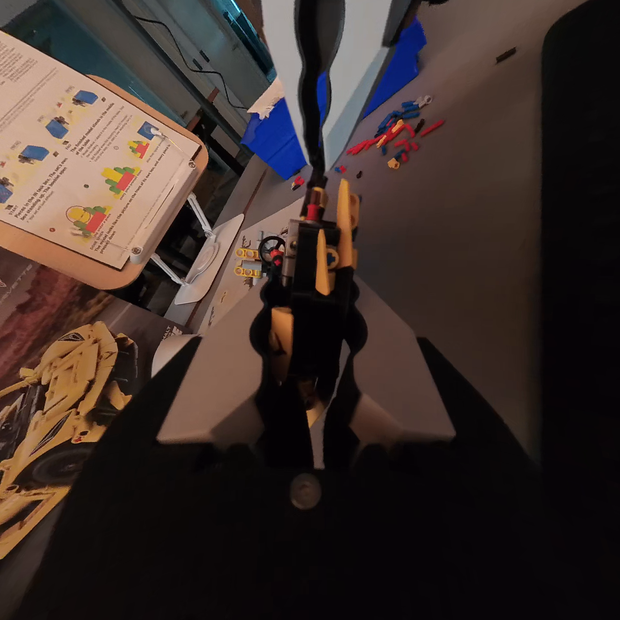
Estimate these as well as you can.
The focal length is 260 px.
**Question:** Tell me how much more distant the spot at (49, 423) is than the spot at (312, 150).
**Answer:** 159 millimetres.

**Question:** How far off is the spot at (346, 194) from whoever took this picture?
**Answer:** 98 millimetres.

**Question:** what is distance between the spot at (280, 339) and the spot at (312, 150)
**Answer:** 124 millimetres.

**Question:** Camera-to-spot at (31, 308) range?
**Answer:** 321 millimetres.

**Question:** What's the depth to the spot at (98, 46)?
**Answer:** 3260 millimetres.

**Question:** Give me the range from the camera to the spot at (8, 86).
**Answer:** 396 millimetres.

**Question:** From this vantage point, how far off is the spot at (280, 339)?
**Answer:** 98 millimetres.

**Question:** If I drew a straight line from the spot at (31, 308) to the spot at (8, 86), how long would it be?
**Answer:** 366 millimetres.

